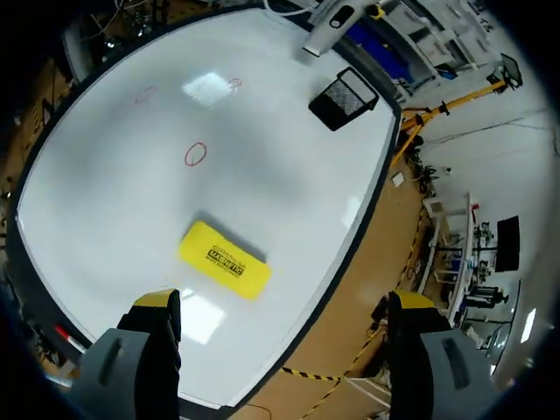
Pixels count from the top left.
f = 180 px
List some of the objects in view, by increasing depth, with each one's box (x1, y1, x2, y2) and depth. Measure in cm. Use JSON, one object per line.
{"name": "yellow magnetic whiteboard eraser", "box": [179, 220, 271, 299], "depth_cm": 18.9}
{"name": "black mesh pen holder", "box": [309, 67, 379, 131], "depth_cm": 24.1}

